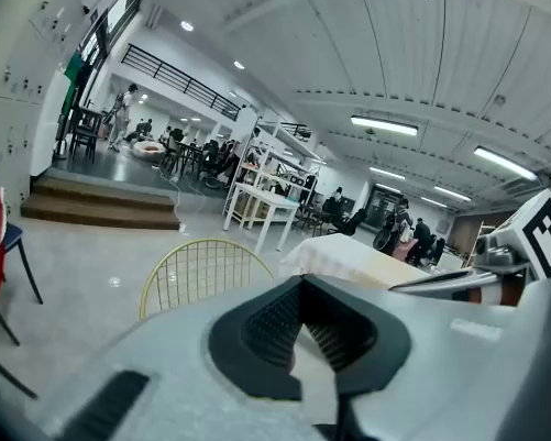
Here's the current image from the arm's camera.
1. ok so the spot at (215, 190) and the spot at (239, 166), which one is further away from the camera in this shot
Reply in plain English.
I think the spot at (215, 190).
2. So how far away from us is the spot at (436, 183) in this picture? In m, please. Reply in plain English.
Approximately 3.47 metres.
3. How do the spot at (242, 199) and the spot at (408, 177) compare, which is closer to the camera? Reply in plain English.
The spot at (242, 199) is nearer.
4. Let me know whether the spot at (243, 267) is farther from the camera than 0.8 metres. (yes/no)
Yes
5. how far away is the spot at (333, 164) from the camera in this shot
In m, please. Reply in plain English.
Close to 4.58 metres.
